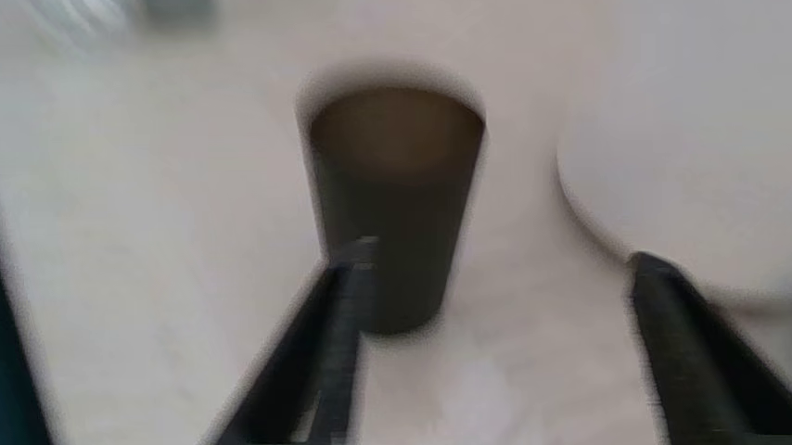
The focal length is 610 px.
### Work out how long the cup at (x=395, y=204) is.
Options: 60 millimetres | 14 millimetres | 29 millimetres | 125 millimetres
125 millimetres

### Set the gripper width for the cup at (x=395, y=204): how wide is it?
Options: 43 millimetres | 67 millimetres | 27 millimetres
67 millimetres

### what is distance of the cup at (x=395, y=204) to the camera
Options: 577 millimetres | 250 millimetres | 380 millimetres
250 millimetres

